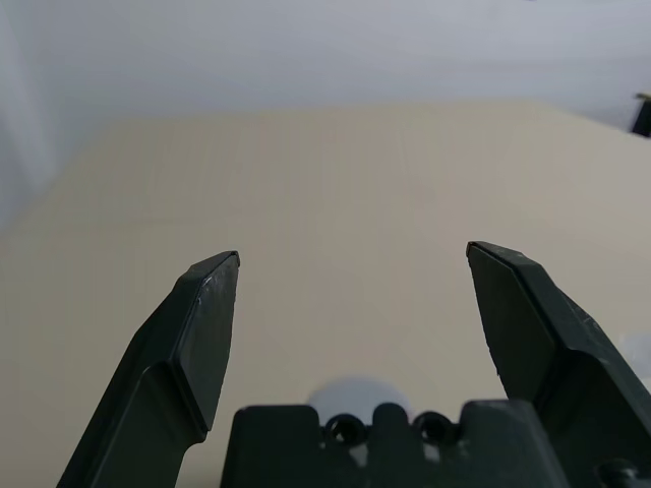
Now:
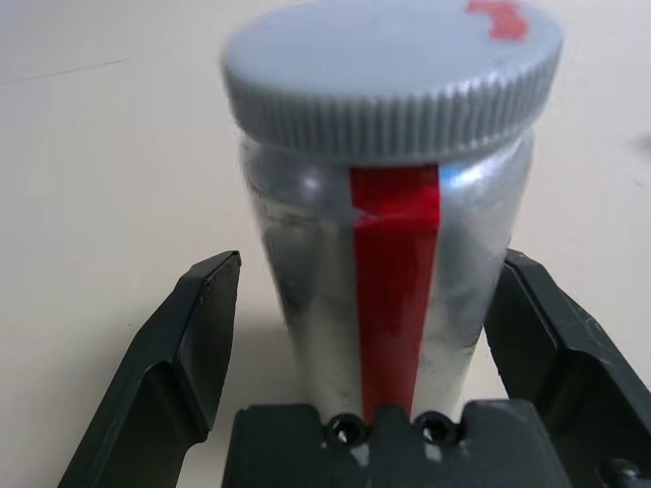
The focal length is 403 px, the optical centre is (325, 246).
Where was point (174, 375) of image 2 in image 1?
on the gripper
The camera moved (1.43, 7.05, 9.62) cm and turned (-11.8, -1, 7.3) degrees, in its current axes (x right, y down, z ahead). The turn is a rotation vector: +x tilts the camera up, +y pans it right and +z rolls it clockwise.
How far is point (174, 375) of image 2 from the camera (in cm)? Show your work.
Match in image 1: it moves with the camera, so can't triangulate
Estimated depth ≈ 8.2 cm
